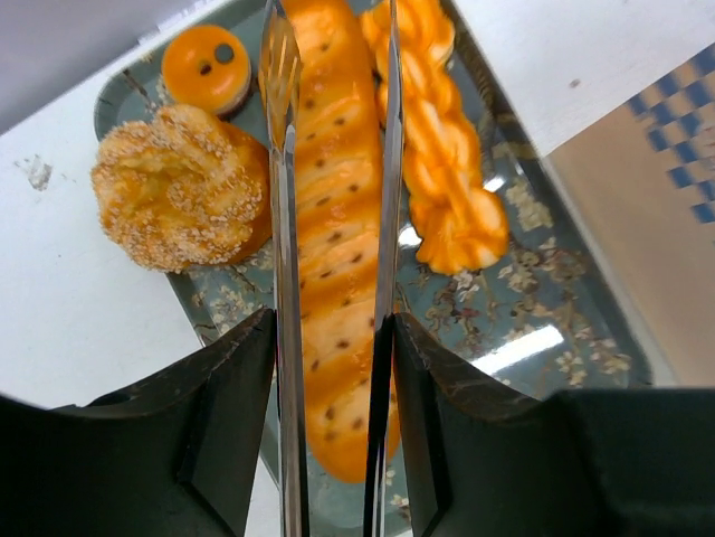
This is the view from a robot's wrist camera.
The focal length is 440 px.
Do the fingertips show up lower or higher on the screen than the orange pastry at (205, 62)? lower
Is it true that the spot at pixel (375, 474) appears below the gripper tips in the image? yep
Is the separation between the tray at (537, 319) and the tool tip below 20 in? yep
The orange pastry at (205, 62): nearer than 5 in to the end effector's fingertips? nope
